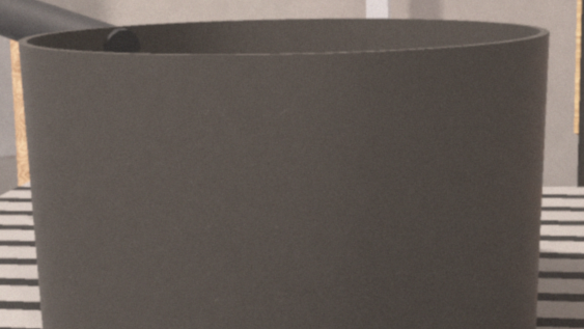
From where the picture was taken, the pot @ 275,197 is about 39.0 cm away.
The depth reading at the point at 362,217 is 39.5 cm.
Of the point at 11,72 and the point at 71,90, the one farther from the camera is the point at 11,72.
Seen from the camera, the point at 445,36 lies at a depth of 54.6 cm.
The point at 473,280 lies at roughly 41.9 cm from the camera.
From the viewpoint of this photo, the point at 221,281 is 39.7 cm away.
